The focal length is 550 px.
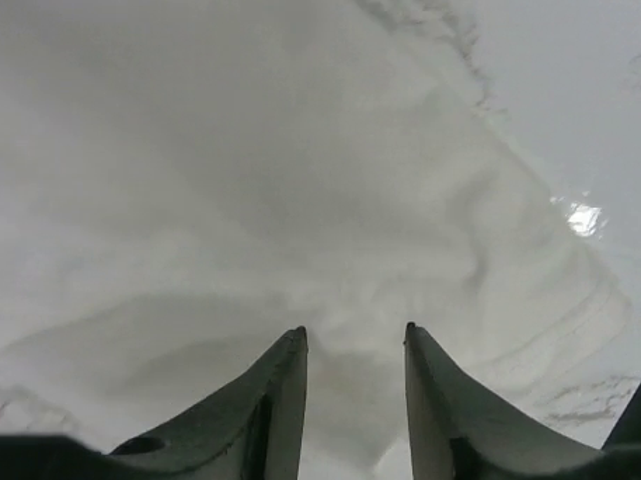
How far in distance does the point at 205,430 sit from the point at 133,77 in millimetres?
139

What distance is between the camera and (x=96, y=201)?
0.20 meters

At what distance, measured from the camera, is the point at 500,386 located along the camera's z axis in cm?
22.1

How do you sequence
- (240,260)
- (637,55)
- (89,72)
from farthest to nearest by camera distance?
1. (240,260)
2. (89,72)
3. (637,55)

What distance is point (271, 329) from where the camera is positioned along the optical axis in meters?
0.22

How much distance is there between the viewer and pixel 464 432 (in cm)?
7.5

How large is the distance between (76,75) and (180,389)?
129 millimetres

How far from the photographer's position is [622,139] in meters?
0.18

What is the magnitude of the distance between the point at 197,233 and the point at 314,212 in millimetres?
45

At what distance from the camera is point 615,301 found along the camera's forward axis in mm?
199

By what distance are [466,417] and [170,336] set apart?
0.17 m

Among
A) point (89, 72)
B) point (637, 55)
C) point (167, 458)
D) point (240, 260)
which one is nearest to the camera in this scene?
point (167, 458)

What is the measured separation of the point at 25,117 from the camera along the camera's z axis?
0.20 m

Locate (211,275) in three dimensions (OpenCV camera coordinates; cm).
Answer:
(-4.1, 1.4, 21.3)

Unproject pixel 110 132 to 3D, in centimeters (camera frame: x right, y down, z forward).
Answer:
(-7.1, -3.6, 19.4)

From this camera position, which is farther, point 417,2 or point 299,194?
point 299,194

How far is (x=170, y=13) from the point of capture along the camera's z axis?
0.18 meters

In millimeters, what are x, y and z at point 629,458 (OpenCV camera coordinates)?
(19, 13, 31)

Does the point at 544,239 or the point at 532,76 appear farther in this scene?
the point at 544,239

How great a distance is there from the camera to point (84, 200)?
0.674ft

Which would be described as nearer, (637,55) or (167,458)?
(167,458)

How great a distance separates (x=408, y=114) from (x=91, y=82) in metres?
0.10

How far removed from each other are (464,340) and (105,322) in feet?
0.47
